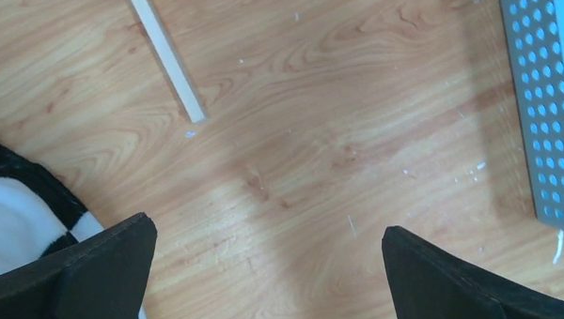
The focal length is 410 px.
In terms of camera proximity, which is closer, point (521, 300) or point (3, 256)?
point (521, 300)

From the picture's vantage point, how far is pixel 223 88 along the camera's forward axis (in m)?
0.38

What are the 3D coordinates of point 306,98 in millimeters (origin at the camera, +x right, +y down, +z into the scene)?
(23, -57, 380)

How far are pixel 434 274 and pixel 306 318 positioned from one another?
1.018ft

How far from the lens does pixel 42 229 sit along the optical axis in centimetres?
30.4

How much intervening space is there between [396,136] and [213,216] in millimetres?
186

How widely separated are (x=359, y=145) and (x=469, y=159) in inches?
4.07

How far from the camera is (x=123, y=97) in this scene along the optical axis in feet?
1.24

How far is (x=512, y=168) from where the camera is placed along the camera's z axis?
384mm

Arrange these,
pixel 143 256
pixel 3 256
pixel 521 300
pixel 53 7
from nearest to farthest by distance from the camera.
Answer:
pixel 521 300 < pixel 143 256 < pixel 3 256 < pixel 53 7

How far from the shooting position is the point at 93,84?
1.238 feet

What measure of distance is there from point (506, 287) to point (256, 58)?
1.061 ft

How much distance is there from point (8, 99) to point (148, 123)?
13.7 cm

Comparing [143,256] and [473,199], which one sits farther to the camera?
[473,199]

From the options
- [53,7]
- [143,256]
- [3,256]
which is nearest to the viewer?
[143,256]

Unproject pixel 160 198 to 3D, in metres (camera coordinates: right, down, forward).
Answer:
(-0.116, 0.037, 0.381)

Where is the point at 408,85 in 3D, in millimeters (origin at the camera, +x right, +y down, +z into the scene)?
(116, -68, 381)

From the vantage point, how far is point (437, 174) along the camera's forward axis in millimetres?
383

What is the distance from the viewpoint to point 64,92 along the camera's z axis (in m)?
0.38

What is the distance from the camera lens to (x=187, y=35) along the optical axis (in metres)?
0.38

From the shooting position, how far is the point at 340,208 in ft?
1.26

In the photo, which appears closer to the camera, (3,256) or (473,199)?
(3,256)

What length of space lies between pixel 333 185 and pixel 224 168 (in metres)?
0.10
